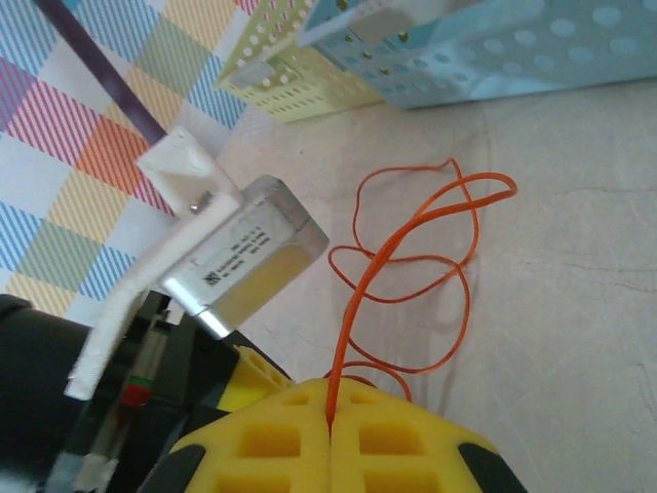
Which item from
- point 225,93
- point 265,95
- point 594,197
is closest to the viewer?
point 594,197

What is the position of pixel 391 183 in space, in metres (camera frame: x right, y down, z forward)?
(0.042, -0.040, 0.252)

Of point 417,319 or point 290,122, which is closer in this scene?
point 417,319

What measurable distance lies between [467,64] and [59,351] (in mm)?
200

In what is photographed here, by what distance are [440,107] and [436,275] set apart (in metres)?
0.113

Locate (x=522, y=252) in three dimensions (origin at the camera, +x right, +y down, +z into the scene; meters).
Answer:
(0.081, 0.002, 0.164)

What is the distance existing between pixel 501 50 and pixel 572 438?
0.492ft

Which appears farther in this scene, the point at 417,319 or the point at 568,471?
the point at 417,319

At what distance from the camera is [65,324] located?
5.11 inches

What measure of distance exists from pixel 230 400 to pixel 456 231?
0.128 metres

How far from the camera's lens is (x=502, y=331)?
0.514 feet

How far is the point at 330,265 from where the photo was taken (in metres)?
0.265

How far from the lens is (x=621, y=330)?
4.99 inches

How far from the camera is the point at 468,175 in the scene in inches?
8.07

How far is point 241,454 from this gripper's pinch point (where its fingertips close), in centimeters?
3.0

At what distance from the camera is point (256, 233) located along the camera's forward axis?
0.100 metres

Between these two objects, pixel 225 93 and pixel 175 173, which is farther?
pixel 225 93

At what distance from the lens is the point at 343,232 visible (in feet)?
0.885

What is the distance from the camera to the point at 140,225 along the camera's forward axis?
2.129 feet

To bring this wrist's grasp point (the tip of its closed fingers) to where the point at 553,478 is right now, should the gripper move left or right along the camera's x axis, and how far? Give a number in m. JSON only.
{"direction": "right", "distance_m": 0.070}

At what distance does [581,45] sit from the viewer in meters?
0.149

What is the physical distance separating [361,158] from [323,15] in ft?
0.312

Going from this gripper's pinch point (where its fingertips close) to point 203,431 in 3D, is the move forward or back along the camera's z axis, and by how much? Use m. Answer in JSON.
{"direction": "back", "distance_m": 0.025}

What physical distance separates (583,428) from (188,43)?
690mm

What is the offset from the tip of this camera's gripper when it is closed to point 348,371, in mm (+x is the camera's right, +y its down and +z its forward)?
(12, 30, 119)

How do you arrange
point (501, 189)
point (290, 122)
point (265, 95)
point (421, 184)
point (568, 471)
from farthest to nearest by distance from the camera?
point (290, 122), point (265, 95), point (421, 184), point (501, 189), point (568, 471)

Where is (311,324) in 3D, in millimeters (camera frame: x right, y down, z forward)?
(-8, 48, 254)
